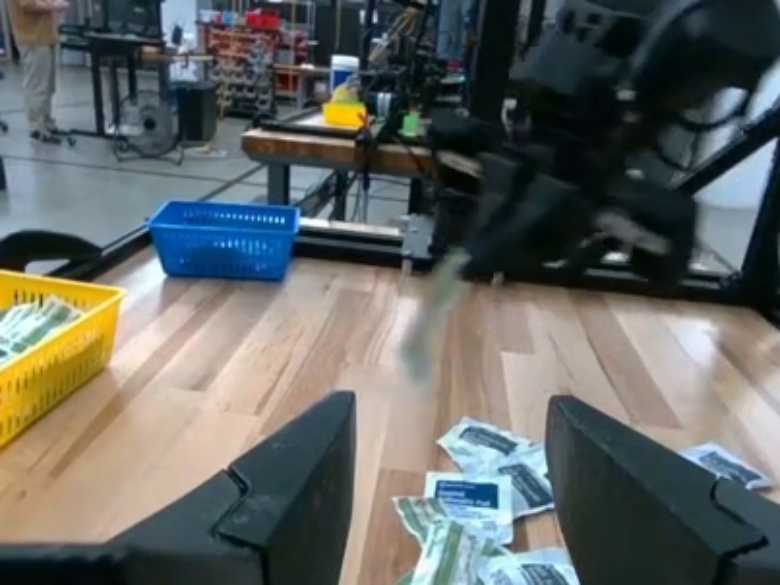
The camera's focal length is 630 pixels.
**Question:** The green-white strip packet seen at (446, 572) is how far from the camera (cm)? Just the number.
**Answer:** 31.1

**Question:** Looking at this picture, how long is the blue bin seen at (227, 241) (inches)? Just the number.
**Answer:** 5.6

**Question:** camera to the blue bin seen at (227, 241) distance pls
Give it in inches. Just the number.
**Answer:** 25.9

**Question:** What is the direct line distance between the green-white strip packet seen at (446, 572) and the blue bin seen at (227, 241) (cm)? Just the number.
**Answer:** 45.6

